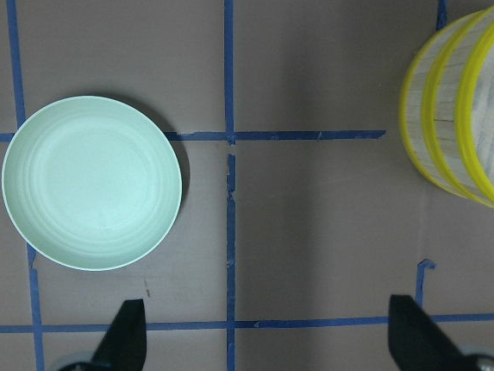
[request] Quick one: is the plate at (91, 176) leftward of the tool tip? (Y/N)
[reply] Y
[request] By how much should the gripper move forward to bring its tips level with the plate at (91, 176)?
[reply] 31.0 cm
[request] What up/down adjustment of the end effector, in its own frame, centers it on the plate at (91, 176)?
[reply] 1.0 cm up
